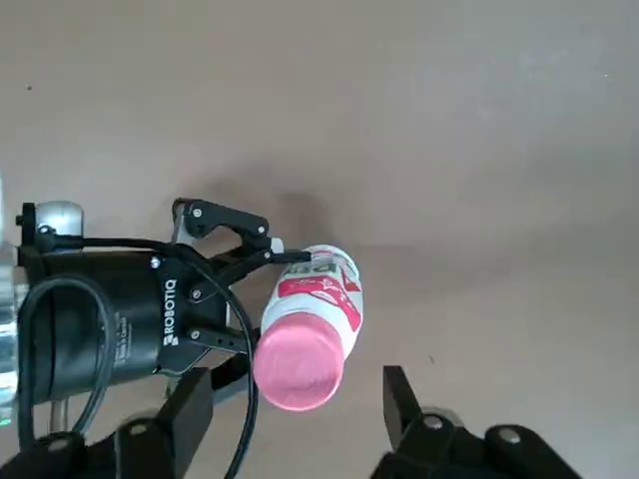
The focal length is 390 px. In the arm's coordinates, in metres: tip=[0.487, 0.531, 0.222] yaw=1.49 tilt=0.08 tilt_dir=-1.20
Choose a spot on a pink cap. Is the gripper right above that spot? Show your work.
Pink cap: at (298, 362)
Where the gripper would land: (303, 363)
Offset right in the image ≈ -0.003 m
Offset up in the image ≈ 0.000 m
Image right, in the arm's axes = (cos(yaw), sin(yaw)) = (cos(1.49), sin(1.49)) = (0.081, 0.997)
Image up, in the arm's axes = (-sin(yaw), cos(yaw)) = (-0.997, 0.081)
Move = offset right · image right + offset up · image up = -0.003 · (0.081, 0.997) + 0.000 · (-0.997, 0.081) = (0.000, -0.003) m
Goal = tip + move = (0.487, 0.531) + (0.000, -0.003) = (0.487, 0.528) m
Length of the move = √(0.000² + (-0.003)²) = 0.003 m
Lined up (within 0.02 m)? 0.003 < 0.02, so yes
